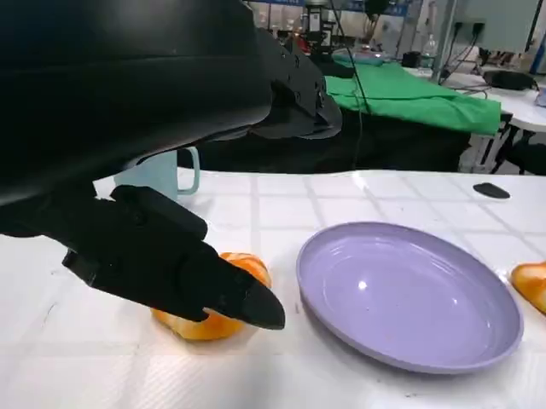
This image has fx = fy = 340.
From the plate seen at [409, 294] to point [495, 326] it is 7.5 cm.
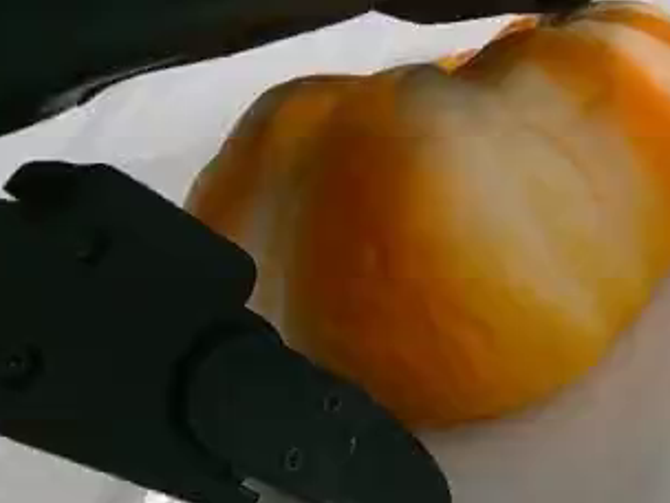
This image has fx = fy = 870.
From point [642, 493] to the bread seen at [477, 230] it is 4.8 cm.
